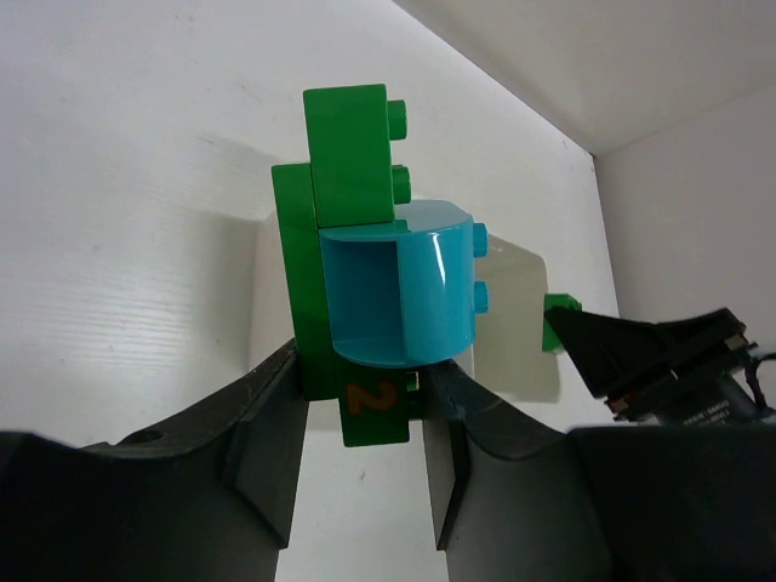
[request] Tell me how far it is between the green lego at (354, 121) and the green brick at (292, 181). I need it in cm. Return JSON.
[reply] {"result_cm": 2}
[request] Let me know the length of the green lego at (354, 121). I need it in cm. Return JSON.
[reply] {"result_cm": 3}
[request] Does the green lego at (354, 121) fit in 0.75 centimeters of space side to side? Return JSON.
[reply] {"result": false}
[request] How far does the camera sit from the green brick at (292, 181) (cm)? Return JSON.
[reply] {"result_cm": 11}
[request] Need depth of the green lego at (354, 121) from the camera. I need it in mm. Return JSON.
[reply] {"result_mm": 108}
